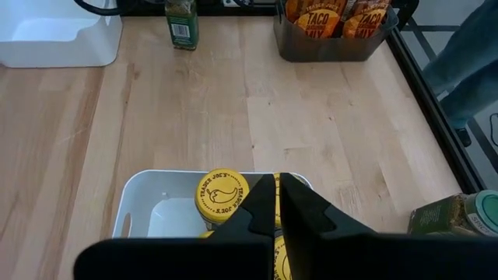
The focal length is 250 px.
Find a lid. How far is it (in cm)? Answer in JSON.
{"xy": [222, 190], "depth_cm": 22.6}
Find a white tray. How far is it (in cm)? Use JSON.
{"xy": [158, 204], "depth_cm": 32.1}
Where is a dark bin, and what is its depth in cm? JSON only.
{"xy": [301, 49], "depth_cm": 43.9}
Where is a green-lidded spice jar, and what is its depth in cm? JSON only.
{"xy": [462, 215], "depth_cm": 25.5}
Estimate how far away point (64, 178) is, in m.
0.332
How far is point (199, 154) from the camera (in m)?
0.363
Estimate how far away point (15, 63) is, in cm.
40.2
